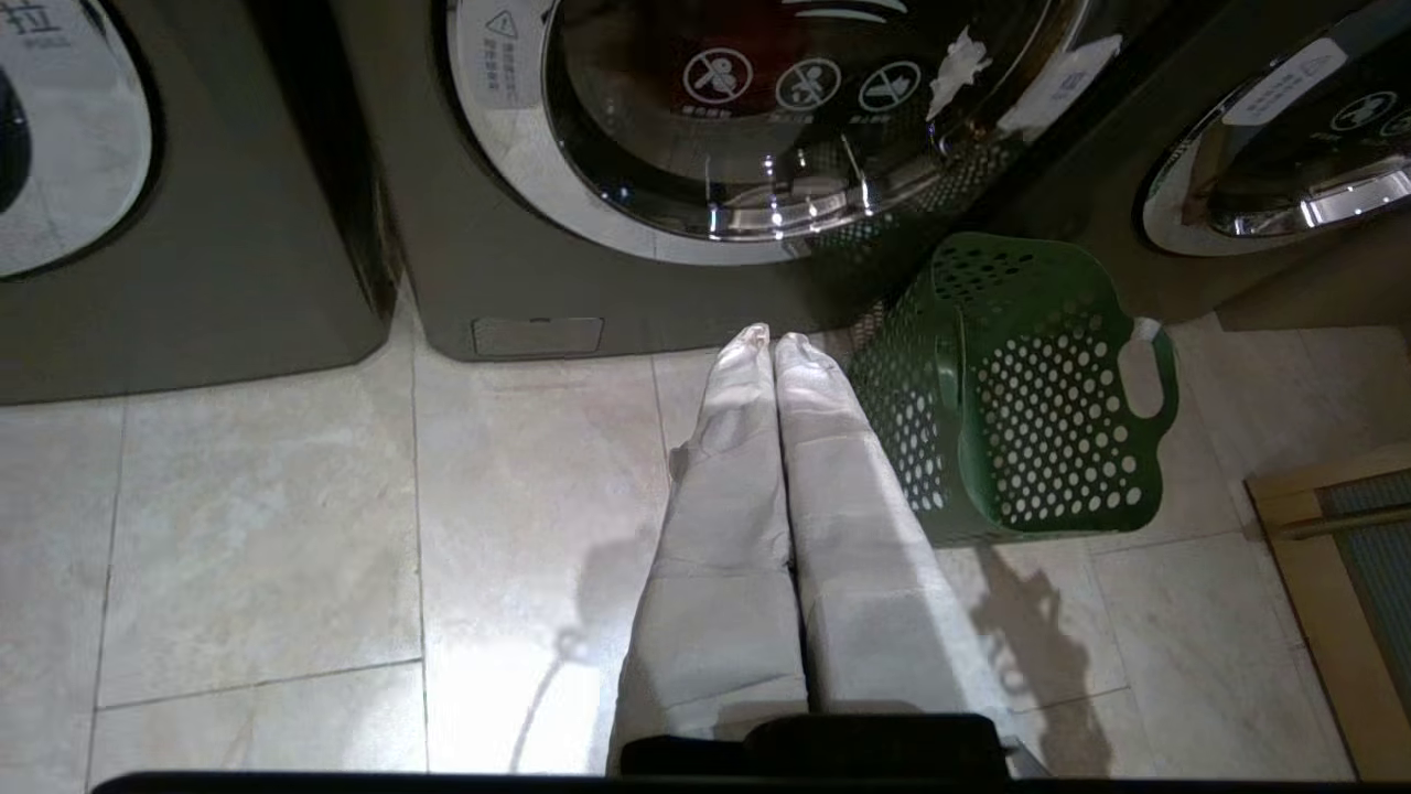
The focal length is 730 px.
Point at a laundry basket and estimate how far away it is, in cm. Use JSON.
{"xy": [987, 376], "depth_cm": 112.3}
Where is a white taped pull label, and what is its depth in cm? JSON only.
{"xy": [1301, 73], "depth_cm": 65.7}
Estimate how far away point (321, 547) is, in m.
0.894
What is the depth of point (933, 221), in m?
0.869
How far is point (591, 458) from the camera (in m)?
1.003
